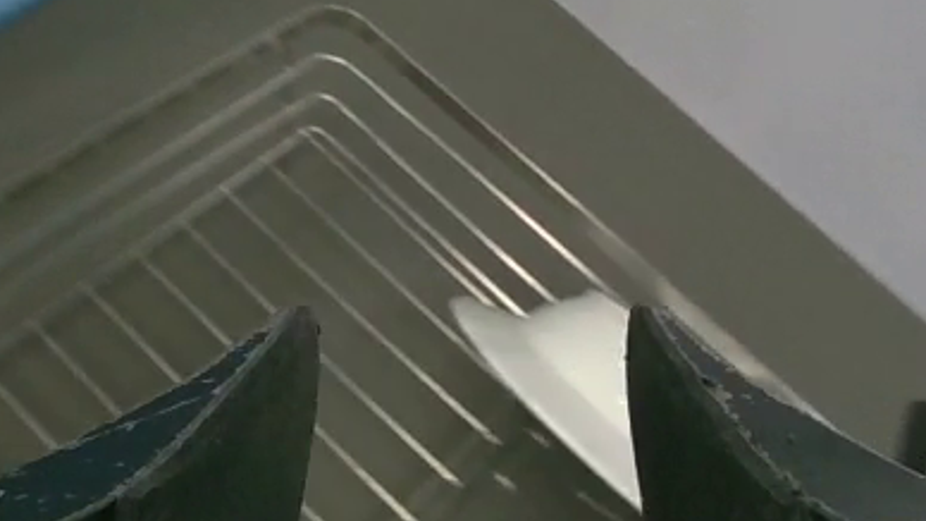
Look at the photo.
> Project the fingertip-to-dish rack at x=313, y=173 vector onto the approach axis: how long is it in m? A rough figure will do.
0.29 m in the pointing direction.
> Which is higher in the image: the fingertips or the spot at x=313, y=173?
The spot at x=313, y=173 is higher in the image.
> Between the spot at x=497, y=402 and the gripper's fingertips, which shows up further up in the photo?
In the photo, the gripper's fingertips appear further up.
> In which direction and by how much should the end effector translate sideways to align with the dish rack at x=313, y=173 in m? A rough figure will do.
Close to 0.11 m to the left.
